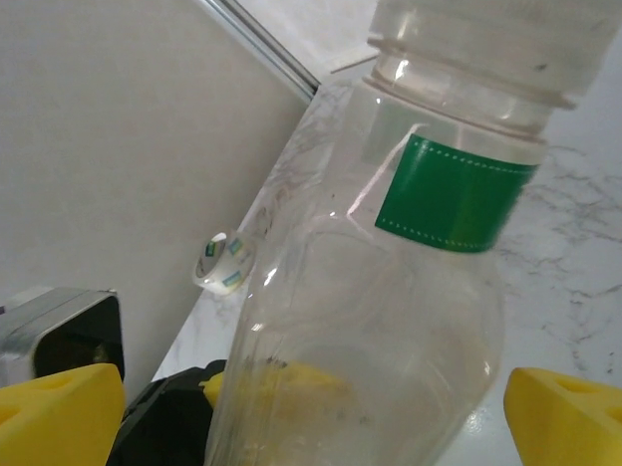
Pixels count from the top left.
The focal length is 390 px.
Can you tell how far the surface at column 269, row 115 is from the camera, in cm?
79.5 centimetres or so.
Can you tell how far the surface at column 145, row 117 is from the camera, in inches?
26.3 inches from the camera.
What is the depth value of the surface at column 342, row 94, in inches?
I'd estimate 26.0 inches.
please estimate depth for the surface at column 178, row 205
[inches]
I'd say 28.1 inches.
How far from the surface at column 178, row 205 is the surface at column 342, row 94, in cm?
roughly 35.0 centimetres
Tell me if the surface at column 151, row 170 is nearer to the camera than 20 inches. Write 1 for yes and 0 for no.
0
